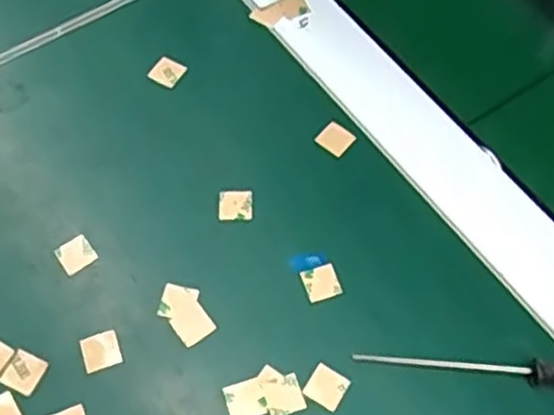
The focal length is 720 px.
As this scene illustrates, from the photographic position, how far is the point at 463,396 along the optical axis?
0.986 ft

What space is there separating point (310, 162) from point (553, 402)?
15.4 cm

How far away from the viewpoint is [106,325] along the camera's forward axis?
1.029 feet

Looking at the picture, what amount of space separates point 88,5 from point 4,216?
13.5cm

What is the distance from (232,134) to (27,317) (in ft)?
0.43

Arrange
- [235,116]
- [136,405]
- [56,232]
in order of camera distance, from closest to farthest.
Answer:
[136,405], [56,232], [235,116]

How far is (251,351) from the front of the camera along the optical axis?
1.015 ft

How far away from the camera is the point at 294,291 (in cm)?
32.3

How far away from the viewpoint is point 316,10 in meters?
0.40

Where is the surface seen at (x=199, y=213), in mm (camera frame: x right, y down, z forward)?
(-37, 3, 339)

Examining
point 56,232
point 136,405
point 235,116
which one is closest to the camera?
point 136,405

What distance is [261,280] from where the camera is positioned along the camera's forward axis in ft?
1.07

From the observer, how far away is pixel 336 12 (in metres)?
0.40

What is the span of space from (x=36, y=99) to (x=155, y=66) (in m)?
0.06

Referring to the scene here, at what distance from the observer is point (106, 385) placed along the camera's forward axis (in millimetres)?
302

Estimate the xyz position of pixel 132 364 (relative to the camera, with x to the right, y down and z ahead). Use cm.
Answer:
(-6.1, 6.7, 30.7)

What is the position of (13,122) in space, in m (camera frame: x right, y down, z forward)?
(-0.131, -0.042, 0.360)

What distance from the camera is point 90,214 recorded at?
335 mm

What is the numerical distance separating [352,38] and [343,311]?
16.1 centimetres

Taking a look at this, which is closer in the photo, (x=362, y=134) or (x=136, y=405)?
(x=136, y=405)

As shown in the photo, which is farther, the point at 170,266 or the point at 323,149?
the point at 323,149

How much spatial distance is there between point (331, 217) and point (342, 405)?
0.295 feet

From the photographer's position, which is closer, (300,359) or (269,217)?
(300,359)
